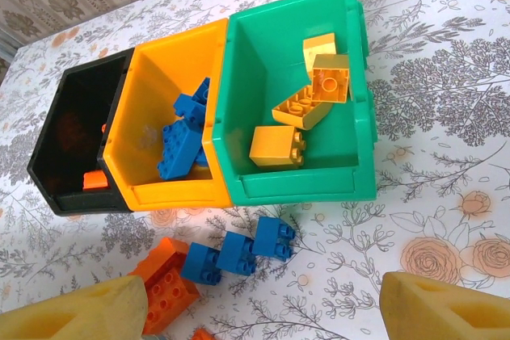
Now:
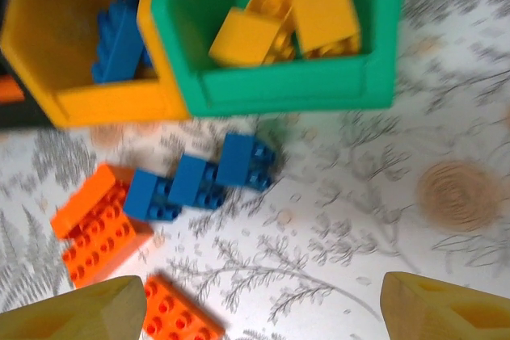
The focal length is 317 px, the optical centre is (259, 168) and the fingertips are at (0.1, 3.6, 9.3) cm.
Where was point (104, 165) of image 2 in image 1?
[166, 239]
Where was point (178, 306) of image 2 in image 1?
out of view
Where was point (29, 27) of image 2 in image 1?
[121, 141]
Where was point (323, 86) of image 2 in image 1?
[327, 185]
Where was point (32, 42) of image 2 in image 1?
[123, 150]
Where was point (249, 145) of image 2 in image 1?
[276, 225]
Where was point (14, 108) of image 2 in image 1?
[98, 195]
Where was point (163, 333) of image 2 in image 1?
out of view
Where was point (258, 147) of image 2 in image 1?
[282, 226]
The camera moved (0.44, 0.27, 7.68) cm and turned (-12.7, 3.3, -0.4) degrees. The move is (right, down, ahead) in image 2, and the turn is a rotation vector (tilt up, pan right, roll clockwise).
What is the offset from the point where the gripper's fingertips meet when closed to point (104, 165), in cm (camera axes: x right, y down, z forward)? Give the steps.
Match in image 1: (166, 239)
Lens distortion: small
Corrected for the turn = (166, 239) rotated by (12.7, -3.3, 0.4) degrees = (148, 167)
Disparity in x = 148 - 104 = 44 px
Pixels from centre = 148 - 259 = -111 px
Depth = (focal length * move right - pixels from centre * move ahead) / disparity = (317 * 0.44 - (-111) * 7.68) / 44 = (139.48 - (-852.48)) / 44 = 991.96 / 44 = 22.5 cm
Right of the camera = (x - centre x) * depth / focal length = (104 - 259) * 22.5 / 317 = -11.0 cm
Down from the camera = (y - centre y) * depth / focal length = (165 - 168) * 22.5 / 317 = -0.2 cm
Offset = (right, down, depth) - fingertips = (-11.0, -0.2, 22.5) - (0.1, 3.6, 9.3) = (-11.1, -3.8, 13.2) cm
Between the fingers? no
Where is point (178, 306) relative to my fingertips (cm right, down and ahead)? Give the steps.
Match in image 1: out of view, so can't triangulate
Estimated depth ≈ 20.3 cm
Right of the camera = (x - centre x) * depth / focal length = (178 - 259) * 20.3 / 317 = -5.2 cm
Down from the camera = (y - centre y) * depth / focal length = (306 - 168) * 20.3 / 317 = 8.8 cm
Offset = (right, down, depth) - fingertips = (-5.2, 8.8, 20.3) - (0.1, 3.6, 9.3) = (-5.3, 5.2, 11.0) cm
Between the fingers? no
